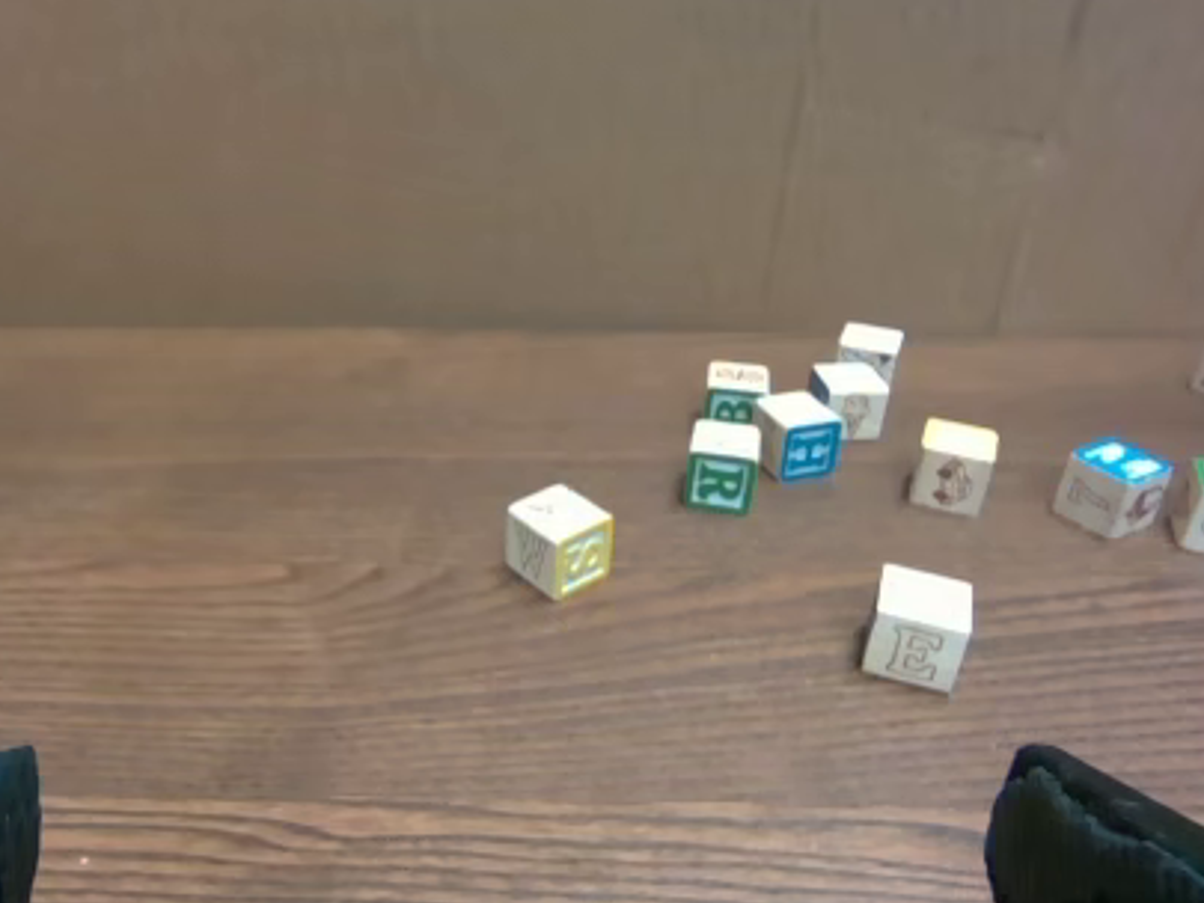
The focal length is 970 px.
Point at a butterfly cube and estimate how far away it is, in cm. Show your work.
Pixel: (1110, 497)
Edge pixels: (1096, 534), (1131, 445)
Apparent span = √((1131 − 1096)² + (534 − 445)²) = 96 px
Physical span ≈ 4.2 cm
Depth = focal length × physical span / apparent span = 970 × 4.2 / 96 = 42.4 cm
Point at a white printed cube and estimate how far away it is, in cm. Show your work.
Pixel: (926, 601)
Edge pixels: (908, 680), (934, 574)
Apparent span = √((934 − 908)² + (680 − 574)²) = 109 px
Physical span ≈ 3.9 cm
Depth = focal length × physical span / apparent span = 970 × 3.9 / 109 = 34.7 cm
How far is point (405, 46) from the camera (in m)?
0.564
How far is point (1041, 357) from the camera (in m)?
0.587
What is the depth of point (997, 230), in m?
0.587
